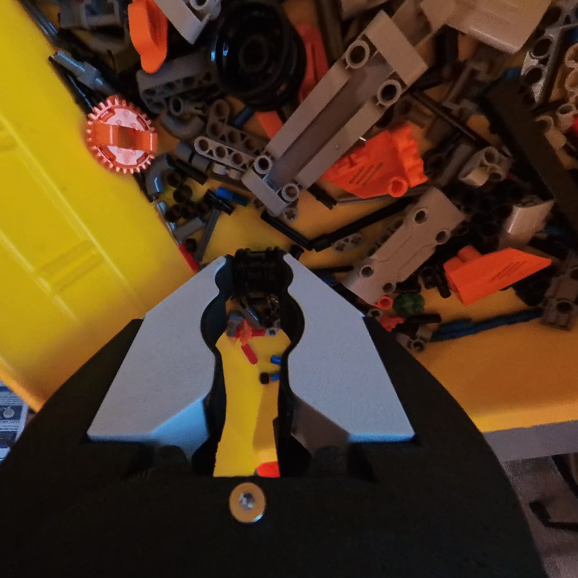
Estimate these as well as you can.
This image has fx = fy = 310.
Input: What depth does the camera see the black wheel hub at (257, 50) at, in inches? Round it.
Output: 4 inches
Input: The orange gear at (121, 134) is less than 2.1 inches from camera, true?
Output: Nope
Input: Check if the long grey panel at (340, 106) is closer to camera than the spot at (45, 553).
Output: Nope
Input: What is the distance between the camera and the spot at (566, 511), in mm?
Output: 1498 millimetres
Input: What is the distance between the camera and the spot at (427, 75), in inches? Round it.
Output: 5 inches
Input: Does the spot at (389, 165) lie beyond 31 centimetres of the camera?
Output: Nope
